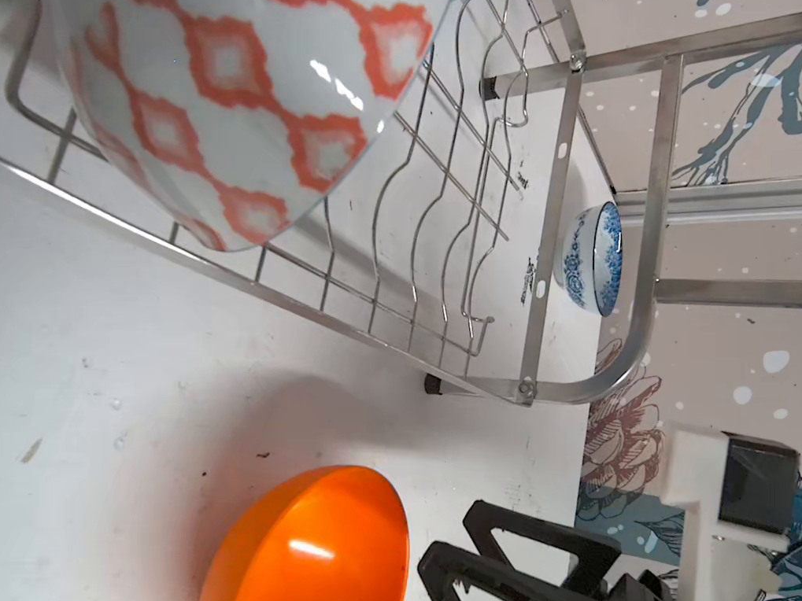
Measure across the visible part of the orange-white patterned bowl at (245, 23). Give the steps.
Real size ≈ 7.1 cm
Opposite edges: (65, 77), (410, 77)
Apparent size = 410 - 65 = 345 px
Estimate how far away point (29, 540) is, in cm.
18.2
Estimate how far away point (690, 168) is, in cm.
77.6
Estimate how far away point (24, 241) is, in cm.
17.4
